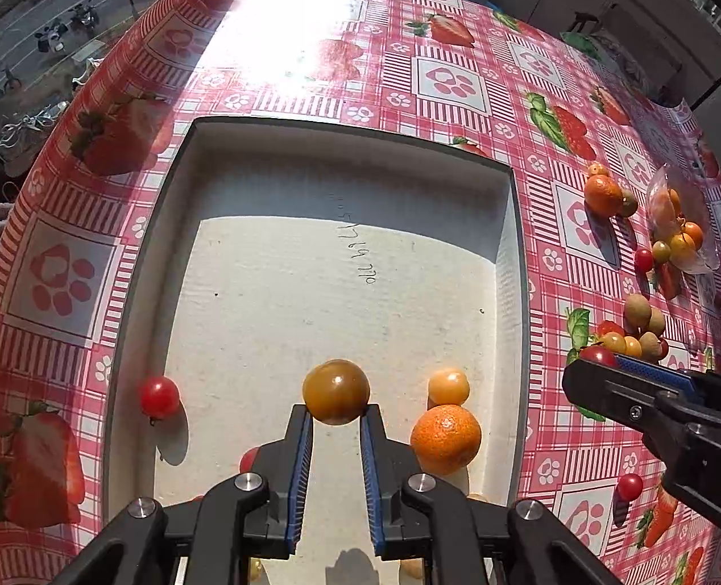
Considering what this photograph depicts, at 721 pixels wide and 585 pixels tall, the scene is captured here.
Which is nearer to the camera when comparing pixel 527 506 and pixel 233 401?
pixel 527 506

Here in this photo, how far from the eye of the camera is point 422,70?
0.295 metres

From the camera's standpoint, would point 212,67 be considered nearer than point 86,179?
No

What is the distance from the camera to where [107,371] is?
170mm

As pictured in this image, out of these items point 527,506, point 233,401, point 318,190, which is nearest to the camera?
point 527,506

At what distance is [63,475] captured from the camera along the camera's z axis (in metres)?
0.138

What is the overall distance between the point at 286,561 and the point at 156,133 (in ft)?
1.032

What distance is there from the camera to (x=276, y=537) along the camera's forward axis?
59 mm

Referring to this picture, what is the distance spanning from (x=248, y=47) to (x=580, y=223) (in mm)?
352

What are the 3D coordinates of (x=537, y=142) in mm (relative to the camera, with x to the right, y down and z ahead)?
(172, -148, 289)

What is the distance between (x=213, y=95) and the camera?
247 mm

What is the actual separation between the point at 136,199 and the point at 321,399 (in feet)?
0.655

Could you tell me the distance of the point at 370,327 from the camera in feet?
0.664

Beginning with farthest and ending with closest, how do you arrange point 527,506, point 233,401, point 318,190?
point 318,190 → point 233,401 → point 527,506

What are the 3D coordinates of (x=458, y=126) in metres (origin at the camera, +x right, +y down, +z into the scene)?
(0.086, -0.145, 0.273)

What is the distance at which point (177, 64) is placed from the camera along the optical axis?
0.243 meters

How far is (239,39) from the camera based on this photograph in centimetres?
27.7

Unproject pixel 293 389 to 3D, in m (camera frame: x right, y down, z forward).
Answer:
(-0.037, 0.053, 0.185)

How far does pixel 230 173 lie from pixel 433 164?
0.138 meters

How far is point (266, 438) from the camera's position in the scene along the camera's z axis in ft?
0.573

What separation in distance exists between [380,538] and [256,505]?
0.029m

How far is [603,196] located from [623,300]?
0.093 m

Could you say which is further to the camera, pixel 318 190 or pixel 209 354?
pixel 318 190
